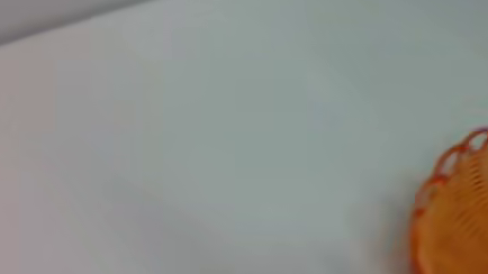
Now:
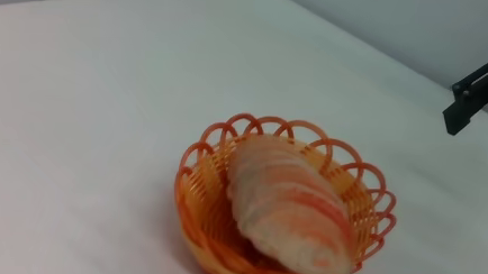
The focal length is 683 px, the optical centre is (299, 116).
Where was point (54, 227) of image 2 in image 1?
[289, 264]
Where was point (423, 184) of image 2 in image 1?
out of view
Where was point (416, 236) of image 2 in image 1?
out of view
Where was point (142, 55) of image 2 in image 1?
[367, 26]
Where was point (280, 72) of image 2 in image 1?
out of view
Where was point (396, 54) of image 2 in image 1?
out of view
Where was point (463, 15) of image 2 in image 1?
out of view
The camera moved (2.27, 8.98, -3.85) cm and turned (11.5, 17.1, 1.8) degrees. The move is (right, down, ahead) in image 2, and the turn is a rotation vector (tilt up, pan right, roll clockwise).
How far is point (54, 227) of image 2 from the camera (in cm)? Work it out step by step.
Same point in image 1: (289, 264)
Lens distortion: small
With the camera's turn undone = (289, 264) rotated by (-11.5, -17.1, -1.8) degrees = (77, 433)
Parallax in y = 433 - 227 = 206 px
Pixels from centre = 433 - 116 = 317 px
Depth = (focal length * move down - pixels from centre * move ahead) / parallax = (683 * 8.98 - 317 * (-3.85)) / 206 = (6133.34 - (-1220.45)) / 206 = 7353.79 / 206 = 35.7 cm
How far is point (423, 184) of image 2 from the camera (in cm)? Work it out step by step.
Same point in image 1: out of view, so can't triangulate
Depth by eye: about 58.3 cm
